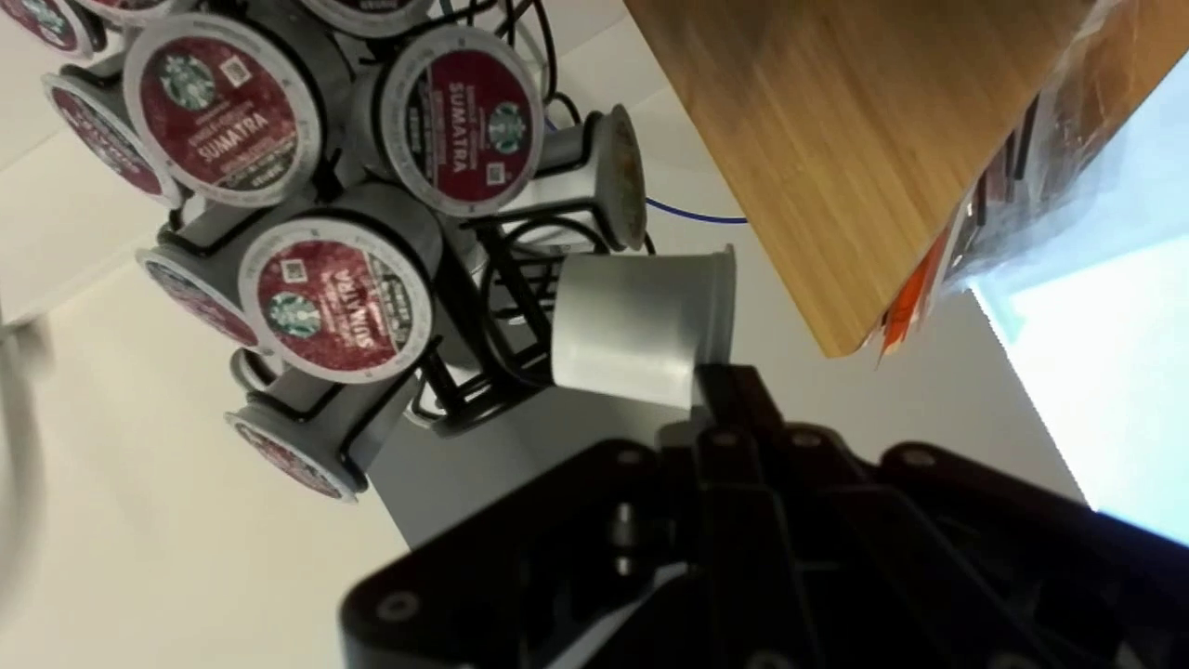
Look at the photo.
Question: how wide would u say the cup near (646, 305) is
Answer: 4.7 cm

